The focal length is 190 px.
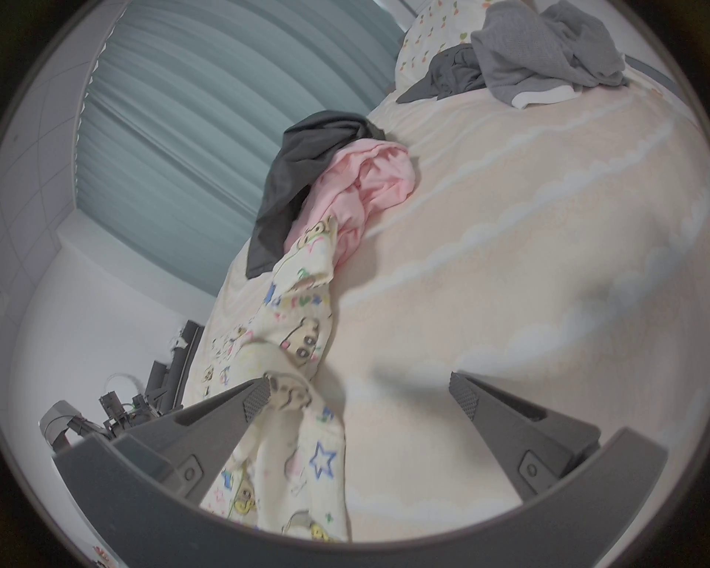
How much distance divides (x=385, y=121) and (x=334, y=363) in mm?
583

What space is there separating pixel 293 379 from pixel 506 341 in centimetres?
13.0

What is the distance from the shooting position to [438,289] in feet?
0.386

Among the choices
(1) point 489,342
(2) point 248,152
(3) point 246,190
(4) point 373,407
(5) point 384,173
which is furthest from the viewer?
(3) point 246,190

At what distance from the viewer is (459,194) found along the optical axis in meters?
0.142

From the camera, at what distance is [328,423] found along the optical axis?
116 millimetres

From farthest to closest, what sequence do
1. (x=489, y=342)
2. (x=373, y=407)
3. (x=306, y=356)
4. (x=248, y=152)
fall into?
(x=248, y=152)
(x=306, y=356)
(x=373, y=407)
(x=489, y=342)

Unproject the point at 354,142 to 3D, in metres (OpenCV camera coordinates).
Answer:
(0.000, -0.187, 0.216)

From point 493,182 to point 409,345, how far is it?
0.144m

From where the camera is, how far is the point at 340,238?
200mm

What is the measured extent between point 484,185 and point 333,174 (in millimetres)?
156

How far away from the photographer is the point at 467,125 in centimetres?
18.0

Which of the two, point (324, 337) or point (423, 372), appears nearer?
point (423, 372)

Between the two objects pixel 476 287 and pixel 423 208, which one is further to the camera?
pixel 423 208

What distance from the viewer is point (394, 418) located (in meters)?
0.094

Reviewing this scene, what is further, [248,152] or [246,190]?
[246,190]

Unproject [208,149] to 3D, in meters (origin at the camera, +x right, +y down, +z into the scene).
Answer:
(-1.068, -0.986, 0.993)

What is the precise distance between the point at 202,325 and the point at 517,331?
2.932 m

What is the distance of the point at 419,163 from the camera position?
216 mm

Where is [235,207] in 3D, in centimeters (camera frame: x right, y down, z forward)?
(-101.1, -65.2, 139.3)

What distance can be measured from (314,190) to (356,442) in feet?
0.764

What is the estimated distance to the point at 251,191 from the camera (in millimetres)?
1309

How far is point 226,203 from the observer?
135.5cm
